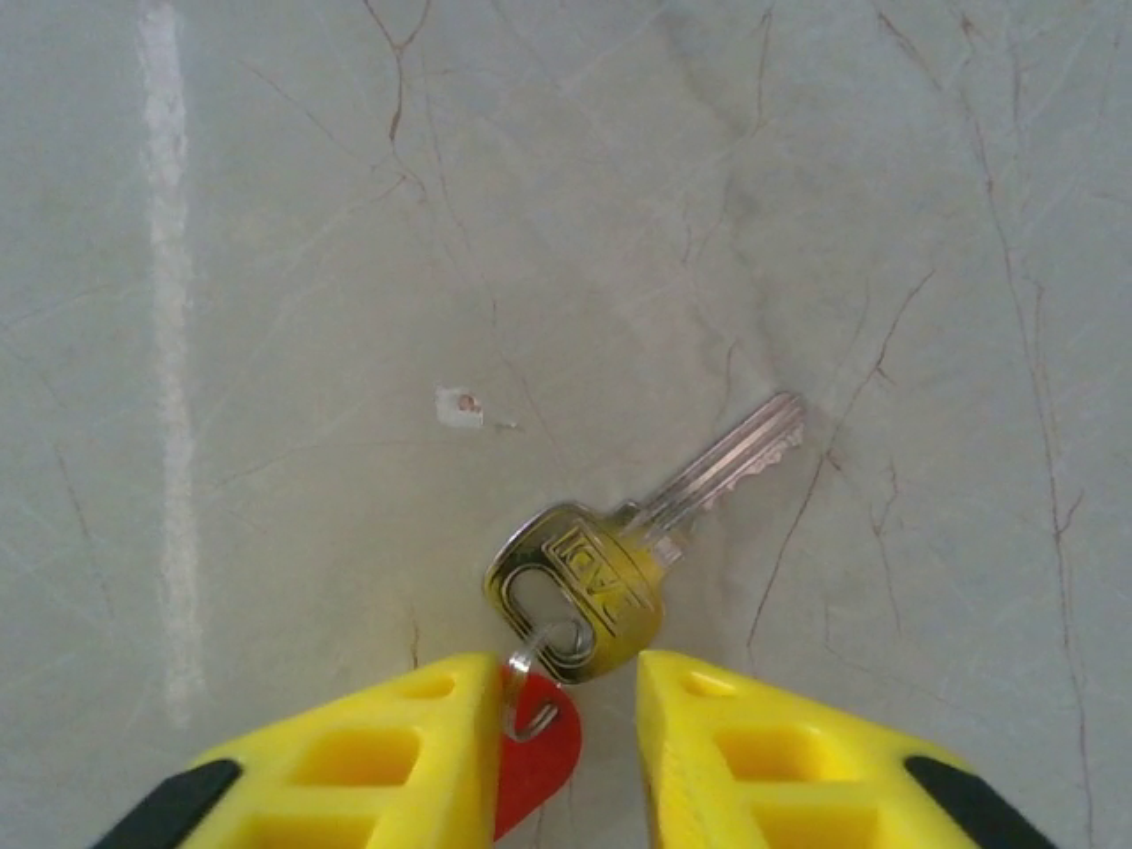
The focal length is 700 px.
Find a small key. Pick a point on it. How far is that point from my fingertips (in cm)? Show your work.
Where the fingertips would meet: pixel (568, 688), depth: about 9.3 cm
Small key: pixel (607, 561), depth: about 9.9 cm
Forward = object depth - fingertip depth = 9.9 - 9.3 = 0.6 cm
Right of the fingertips: about 0.6 cm
Down from the fingertips: about -1.6 cm
Distance = sqrt(forward^2 + right^2 + down^2) = sqrt(0.6^2 + 0.6^2 + (-1.6)^2) = 1.8 cm
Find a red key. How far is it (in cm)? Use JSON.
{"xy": [536, 768], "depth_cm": 10.0}
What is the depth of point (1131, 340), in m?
0.103
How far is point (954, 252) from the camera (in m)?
0.100
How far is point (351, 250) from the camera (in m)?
0.093
